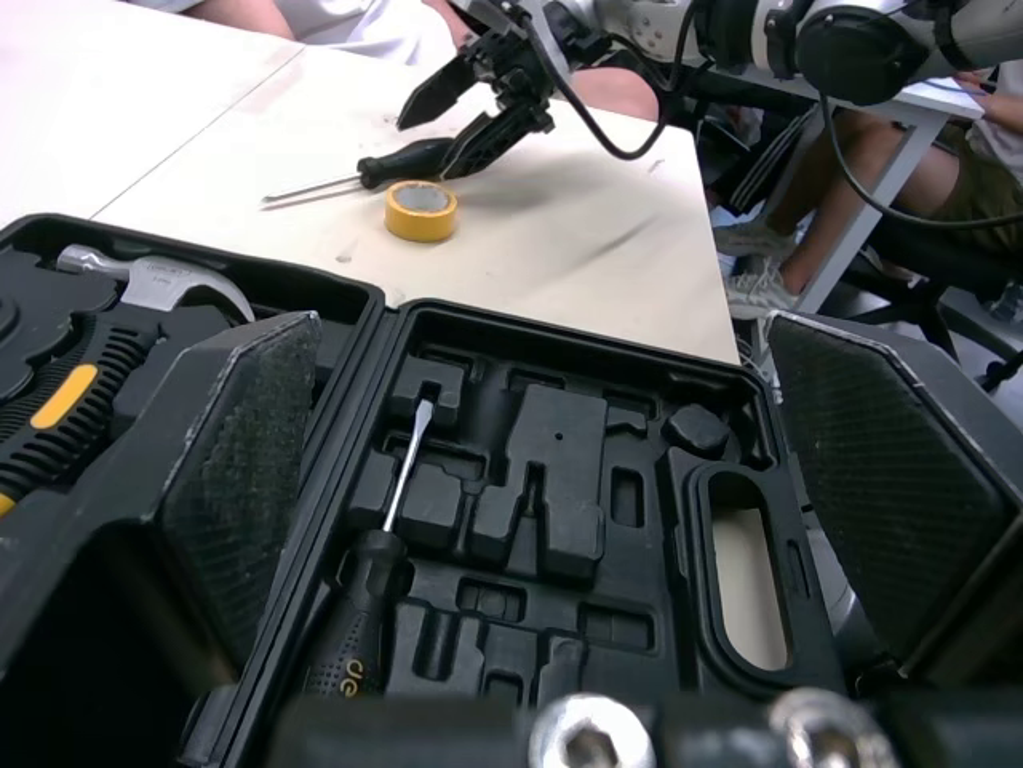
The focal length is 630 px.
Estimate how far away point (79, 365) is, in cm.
24.3
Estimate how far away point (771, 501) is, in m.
0.256
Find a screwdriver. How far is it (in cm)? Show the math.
Position in the image: (417, 160)
Edges: (262, 200), (445, 154)
Span in the image = √((445 - 262)² + (200 - 154)²) = 189 px
Actual span ≈ 12.5 cm
Distance from the camera = focal length × actual span / span in the image = 630 × 12.5 / 189 = 41.7 cm
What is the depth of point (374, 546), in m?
0.219
